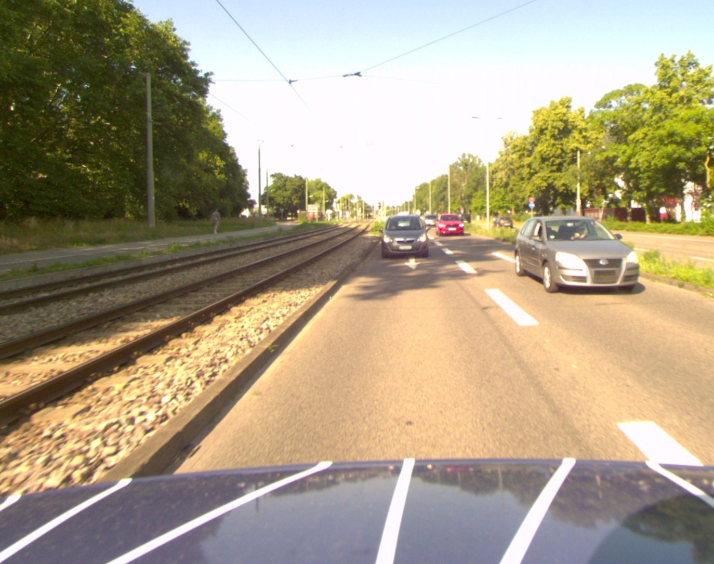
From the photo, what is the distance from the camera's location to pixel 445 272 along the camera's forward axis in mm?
12527

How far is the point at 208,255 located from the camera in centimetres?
1866

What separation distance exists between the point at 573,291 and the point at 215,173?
74.0 meters

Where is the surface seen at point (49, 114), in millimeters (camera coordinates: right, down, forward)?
(-21104, -11854, 34442)

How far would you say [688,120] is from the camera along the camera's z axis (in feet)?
83.4

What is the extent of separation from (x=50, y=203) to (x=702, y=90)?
41.8 meters

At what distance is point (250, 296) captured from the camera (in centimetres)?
883

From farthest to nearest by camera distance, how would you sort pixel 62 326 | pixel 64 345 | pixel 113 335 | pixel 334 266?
pixel 334 266, pixel 62 326, pixel 113 335, pixel 64 345

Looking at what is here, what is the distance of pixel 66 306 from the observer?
8.78m

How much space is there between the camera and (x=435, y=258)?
1642 cm

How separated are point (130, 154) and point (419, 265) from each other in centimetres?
2773

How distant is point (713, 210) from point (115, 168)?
39.8 m

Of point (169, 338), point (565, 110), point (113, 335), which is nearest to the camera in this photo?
point (169, 338)

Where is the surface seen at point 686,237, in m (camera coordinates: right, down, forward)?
(17.37, -2.29, 22.85)

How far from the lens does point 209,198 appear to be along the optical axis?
7417cm

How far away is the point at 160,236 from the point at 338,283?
1962 cm

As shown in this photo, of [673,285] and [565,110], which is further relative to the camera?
[565,110]

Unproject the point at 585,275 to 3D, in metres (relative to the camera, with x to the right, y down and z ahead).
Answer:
(4.62, -0.12, 9.05)

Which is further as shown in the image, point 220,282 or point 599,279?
point 220,282

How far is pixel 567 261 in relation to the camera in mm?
9093

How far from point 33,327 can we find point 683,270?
11789 millimetres

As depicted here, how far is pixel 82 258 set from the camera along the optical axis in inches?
652
